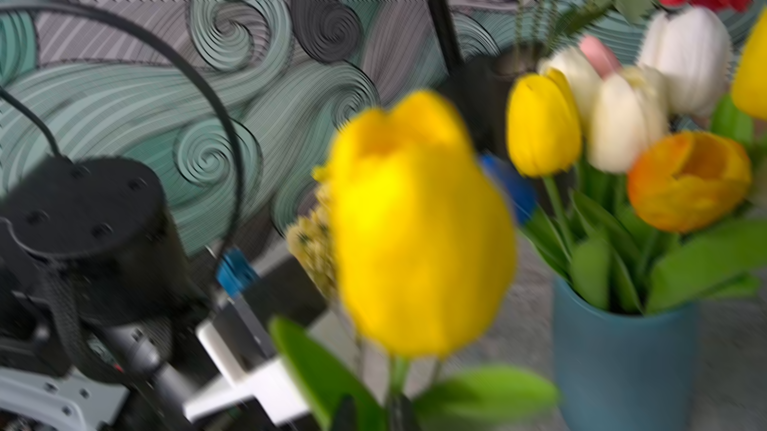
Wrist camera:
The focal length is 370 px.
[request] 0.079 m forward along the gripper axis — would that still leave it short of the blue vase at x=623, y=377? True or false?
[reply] True.
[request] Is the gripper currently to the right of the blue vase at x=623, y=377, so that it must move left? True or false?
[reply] False.
